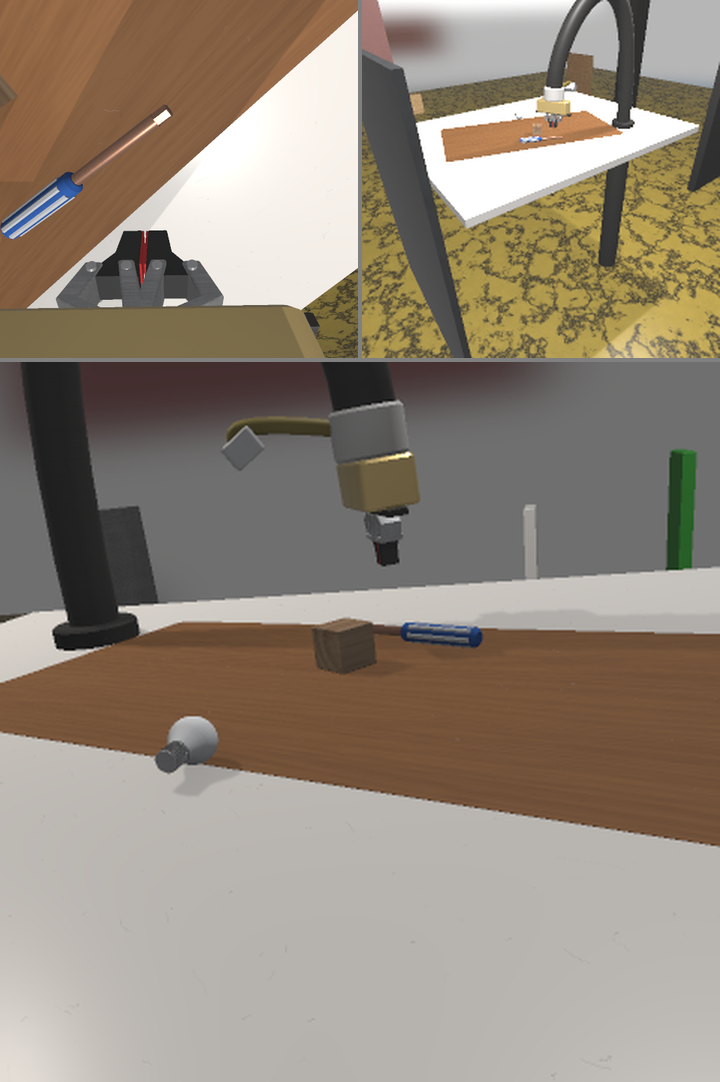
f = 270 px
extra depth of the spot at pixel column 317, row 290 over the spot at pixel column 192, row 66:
13.0 centimeters.
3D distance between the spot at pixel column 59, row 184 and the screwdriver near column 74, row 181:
1.0 centimeters.
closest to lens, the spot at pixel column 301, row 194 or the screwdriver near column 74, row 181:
The screwdriver near column 74, row 181.
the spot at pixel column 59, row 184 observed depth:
17.7 centimeters.
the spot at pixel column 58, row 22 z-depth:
13.7 centimeters.
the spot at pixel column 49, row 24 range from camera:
13.8 centimeters.
